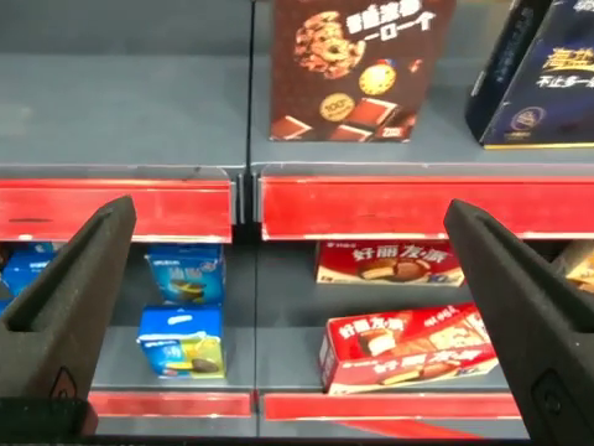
- Range to pixel (x=386, y=52)?
- Pixel (x=386, y=52) is at a depth of 8.8 inches.
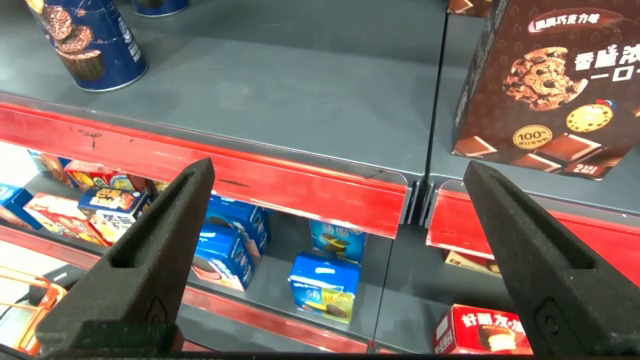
- Range to pixel (x=191, y=87)?
- Pixel (x=191, y=87) is at a depth of 11.7 inches.
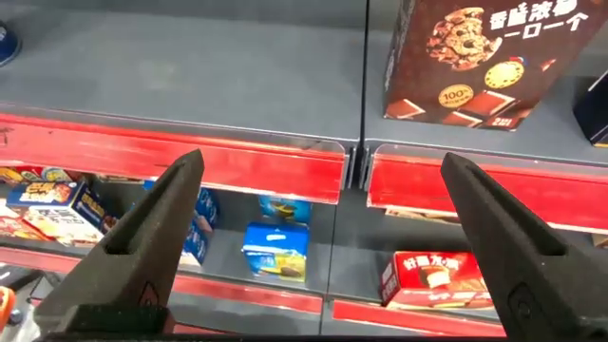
- Range to pixel (x=518, y=211)?
- Pixel (x=518, y=211) is at a depth of 3.5 inches.
